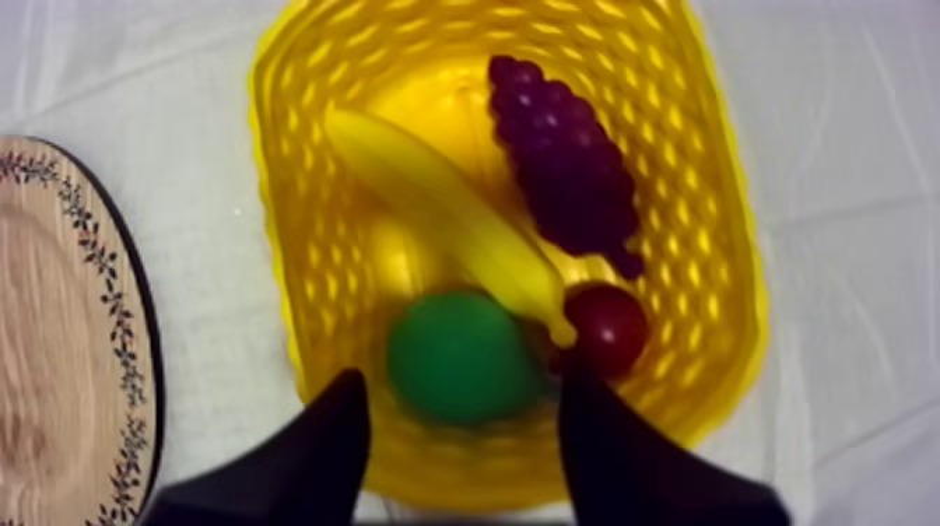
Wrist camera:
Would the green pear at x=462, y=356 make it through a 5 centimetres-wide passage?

No

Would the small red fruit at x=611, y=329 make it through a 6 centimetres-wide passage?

Yes

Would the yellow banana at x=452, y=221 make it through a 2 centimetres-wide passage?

No

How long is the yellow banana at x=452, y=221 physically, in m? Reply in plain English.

In real life, the yellow banana at x=452, y=221 is about 0.14 metres long.

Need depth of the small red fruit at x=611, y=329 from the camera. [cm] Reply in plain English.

Seen from the camera, the small red fruit at x=611, y=329 lies at a depth of 25 centimetres.

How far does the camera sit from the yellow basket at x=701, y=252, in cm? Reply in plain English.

The distance from the camera to the yellow basket at x=701, y=252 is 23 centimetres.

